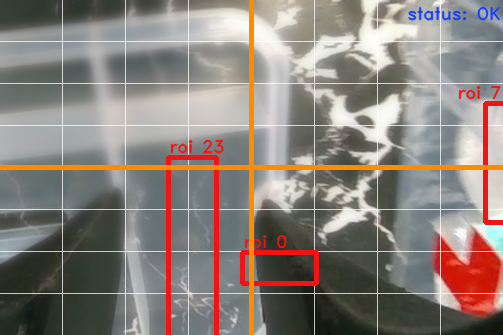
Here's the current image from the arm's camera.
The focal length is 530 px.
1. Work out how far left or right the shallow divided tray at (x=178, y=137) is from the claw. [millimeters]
4 mm left.
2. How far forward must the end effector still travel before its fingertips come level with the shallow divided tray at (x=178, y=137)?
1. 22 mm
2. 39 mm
2
